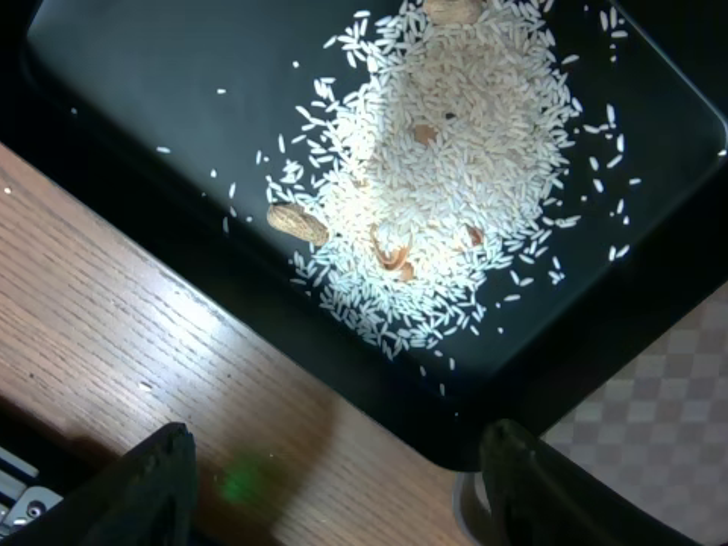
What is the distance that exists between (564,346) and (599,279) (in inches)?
1.31

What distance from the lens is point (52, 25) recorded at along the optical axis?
187 mm

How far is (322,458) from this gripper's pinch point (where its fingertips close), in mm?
176

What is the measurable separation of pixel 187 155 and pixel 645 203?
0.193 m

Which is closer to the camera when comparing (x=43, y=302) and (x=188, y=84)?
(x=188, y=84)

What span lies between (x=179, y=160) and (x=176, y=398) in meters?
0.121

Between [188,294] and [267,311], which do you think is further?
[188,294]

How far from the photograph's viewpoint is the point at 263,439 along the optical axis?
0.835 feet

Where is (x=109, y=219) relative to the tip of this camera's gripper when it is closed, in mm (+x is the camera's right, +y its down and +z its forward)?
(-85, -53, 77)

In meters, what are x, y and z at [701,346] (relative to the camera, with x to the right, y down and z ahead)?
(0.155, 0.034, 0.235)

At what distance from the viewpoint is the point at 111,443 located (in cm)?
25.5

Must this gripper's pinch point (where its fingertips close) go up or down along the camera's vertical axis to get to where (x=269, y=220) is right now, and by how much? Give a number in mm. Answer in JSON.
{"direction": "up", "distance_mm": 57}

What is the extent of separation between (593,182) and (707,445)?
15.1cm

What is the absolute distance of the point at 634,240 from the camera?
8.56 inches

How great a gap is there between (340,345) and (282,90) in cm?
11.1

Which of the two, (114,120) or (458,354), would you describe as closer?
(114,120)

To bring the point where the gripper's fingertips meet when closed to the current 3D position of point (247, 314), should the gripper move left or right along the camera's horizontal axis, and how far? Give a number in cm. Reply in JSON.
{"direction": "left", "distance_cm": 3.8}

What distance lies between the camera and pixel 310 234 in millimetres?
214

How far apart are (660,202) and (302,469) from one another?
0.212 metres

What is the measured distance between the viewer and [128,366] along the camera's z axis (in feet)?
0.786

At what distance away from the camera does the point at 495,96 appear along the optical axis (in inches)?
7.67

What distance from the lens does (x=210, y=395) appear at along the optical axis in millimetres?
245

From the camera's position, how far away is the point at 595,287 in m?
0.223

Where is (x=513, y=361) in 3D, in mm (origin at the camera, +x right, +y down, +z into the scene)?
(70, 42, 235)

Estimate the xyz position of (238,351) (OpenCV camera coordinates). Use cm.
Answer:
(-6.1, 3.8, 23.7)
